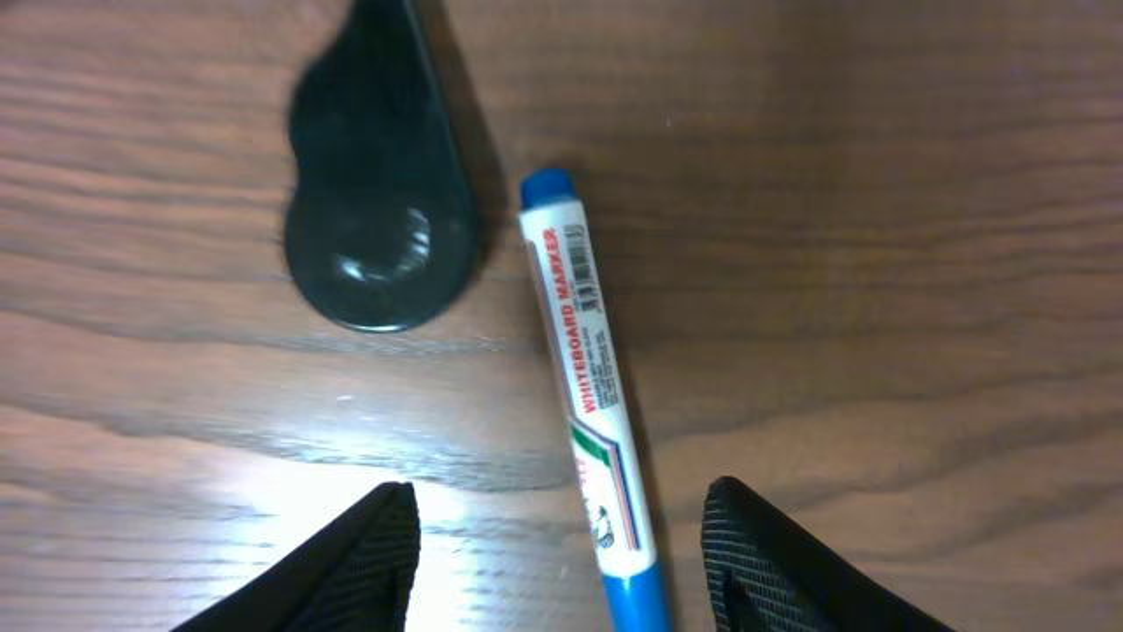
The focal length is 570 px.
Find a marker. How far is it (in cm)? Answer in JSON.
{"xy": [555, 229], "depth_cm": 13.4}
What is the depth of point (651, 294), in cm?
15.1
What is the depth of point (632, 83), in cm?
14.7
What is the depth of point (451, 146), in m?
0.13
